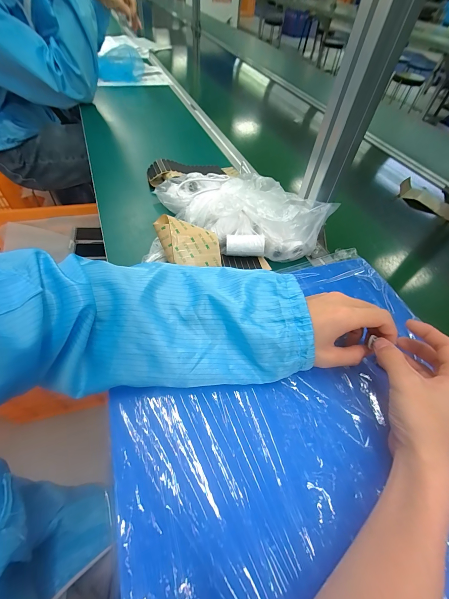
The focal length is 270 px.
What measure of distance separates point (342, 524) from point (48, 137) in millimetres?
1227

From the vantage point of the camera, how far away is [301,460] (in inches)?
9.90

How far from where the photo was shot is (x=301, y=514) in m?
0.224

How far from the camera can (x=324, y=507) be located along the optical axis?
22.8 cm

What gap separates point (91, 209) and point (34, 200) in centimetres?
54.4

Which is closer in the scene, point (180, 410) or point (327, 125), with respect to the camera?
point (180, 410)

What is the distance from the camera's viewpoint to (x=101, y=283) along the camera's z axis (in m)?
0.273

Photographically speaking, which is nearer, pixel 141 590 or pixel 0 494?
pixel 141 590

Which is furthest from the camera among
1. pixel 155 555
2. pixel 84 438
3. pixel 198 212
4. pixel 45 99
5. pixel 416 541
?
pixel 84 438

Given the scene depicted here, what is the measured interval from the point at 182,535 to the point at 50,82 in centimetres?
98.3

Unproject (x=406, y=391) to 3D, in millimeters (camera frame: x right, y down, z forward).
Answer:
(152, 77, 221)

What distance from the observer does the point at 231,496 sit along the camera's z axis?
0.751ft

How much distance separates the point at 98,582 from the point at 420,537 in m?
0.379

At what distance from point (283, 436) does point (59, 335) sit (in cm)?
24.1

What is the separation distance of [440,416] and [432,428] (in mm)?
14

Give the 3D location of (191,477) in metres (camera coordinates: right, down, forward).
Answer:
(-0.029, 0.157, 0.235)

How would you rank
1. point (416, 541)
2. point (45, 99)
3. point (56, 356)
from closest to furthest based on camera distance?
point (416, 541)
point (56, 356)
point (45, 99)

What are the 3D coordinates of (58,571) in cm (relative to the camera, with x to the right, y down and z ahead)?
(-18.9, 31.0, 30.3)

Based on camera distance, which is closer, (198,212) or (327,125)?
(327,125)

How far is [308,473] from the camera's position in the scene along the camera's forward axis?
24.5cm

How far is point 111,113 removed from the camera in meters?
0.782

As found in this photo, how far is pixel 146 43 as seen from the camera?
51.06 inches

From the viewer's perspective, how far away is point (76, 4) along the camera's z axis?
657 mm
